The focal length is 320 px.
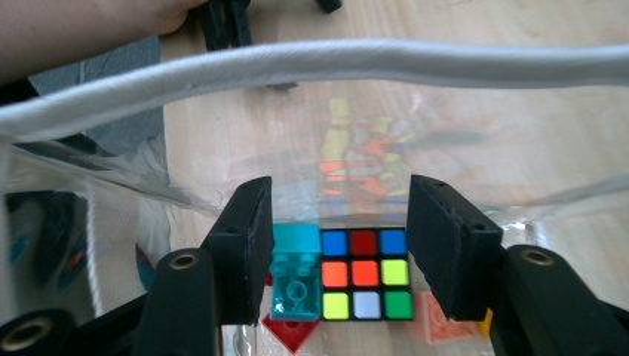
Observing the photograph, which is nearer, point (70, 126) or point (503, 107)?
point (70, 126)

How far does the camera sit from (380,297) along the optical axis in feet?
0.626

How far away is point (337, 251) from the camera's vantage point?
0.200m

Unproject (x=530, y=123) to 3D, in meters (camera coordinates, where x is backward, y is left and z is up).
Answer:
(-0.271, -0.183, 0.046)

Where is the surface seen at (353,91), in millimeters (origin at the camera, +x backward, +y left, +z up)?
(-294, -36, 79)

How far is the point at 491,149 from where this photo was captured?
26.8 cm

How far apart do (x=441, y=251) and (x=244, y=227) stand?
49 millimetres

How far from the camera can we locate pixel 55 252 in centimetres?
28.1

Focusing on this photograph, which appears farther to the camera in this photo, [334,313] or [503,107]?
[503,107]

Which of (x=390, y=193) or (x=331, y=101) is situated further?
(x=331, y=101)

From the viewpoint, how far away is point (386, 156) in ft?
0.899

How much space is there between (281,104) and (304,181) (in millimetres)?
77

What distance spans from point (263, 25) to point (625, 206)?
0.347 metres

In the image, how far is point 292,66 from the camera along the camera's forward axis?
0.246 feet

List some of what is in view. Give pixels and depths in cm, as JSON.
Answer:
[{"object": "puzzle cube", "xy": [364, 273], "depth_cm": 19.5}, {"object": "pale orange brick", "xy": [433, 327], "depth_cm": 21.0}, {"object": "teal building brick", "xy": [295, 279], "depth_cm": 21.0}]

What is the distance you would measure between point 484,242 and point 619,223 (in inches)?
10.41

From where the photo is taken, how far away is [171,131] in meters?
0.297

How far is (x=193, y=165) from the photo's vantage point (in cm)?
28.6
